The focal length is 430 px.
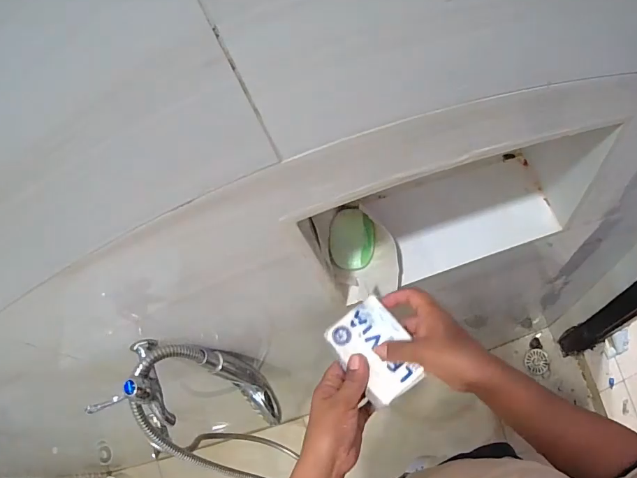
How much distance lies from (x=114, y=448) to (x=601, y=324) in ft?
5.89

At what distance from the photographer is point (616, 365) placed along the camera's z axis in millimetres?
1113

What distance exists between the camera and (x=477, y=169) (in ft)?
1.84

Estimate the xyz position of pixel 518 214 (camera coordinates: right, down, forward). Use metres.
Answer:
(0.264, -0.040, 0.532)

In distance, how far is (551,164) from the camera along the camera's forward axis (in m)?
0.53

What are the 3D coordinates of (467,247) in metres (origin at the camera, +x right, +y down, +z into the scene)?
(0.190, 0.008, 0.529)

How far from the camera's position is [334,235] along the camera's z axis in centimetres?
54.9

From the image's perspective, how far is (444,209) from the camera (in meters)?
0.56

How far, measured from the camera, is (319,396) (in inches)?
15.82

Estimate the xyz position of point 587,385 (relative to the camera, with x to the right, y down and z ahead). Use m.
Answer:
(0.895, 0.464, 1.164)

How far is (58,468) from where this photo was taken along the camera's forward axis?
1.16m

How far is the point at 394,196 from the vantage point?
57.8 centimetres

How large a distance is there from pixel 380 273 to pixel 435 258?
0.240 ft

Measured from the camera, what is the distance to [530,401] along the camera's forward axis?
0.33 meters
